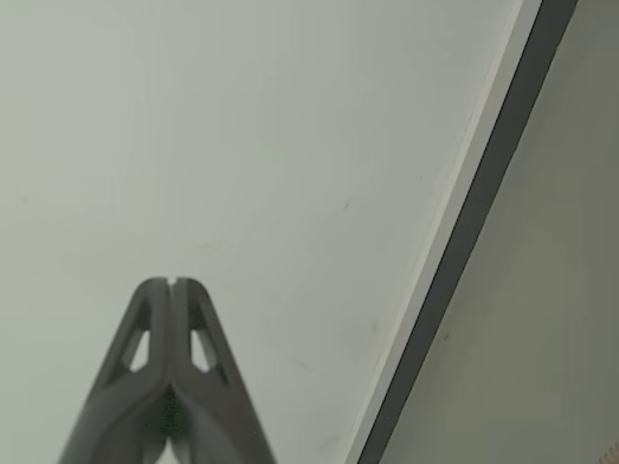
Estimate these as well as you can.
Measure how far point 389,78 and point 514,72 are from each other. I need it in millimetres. approx 146mm
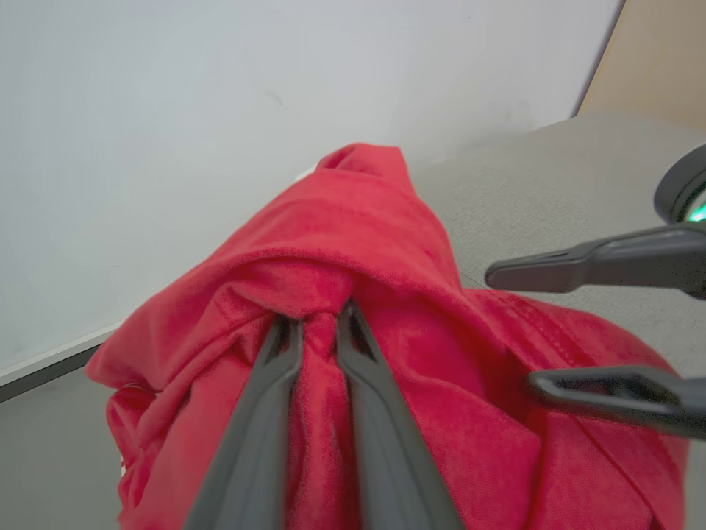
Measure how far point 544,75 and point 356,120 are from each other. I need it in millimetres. approx 812mm
